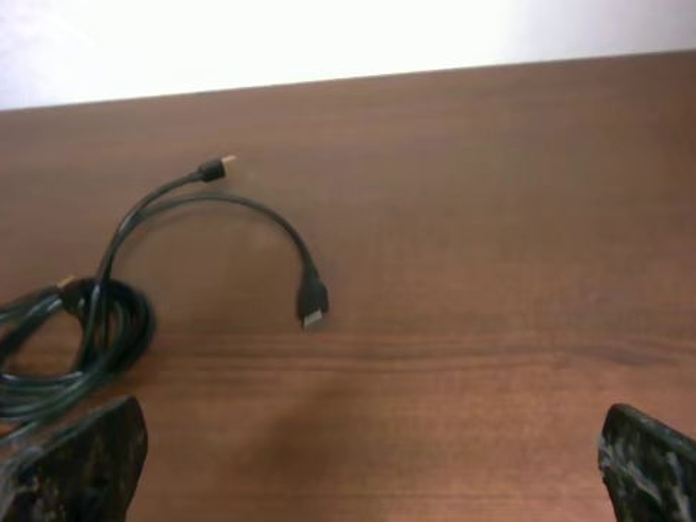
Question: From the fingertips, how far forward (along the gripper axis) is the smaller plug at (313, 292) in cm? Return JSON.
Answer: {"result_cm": 22.0}

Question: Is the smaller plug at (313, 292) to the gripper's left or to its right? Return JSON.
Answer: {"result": "left"}

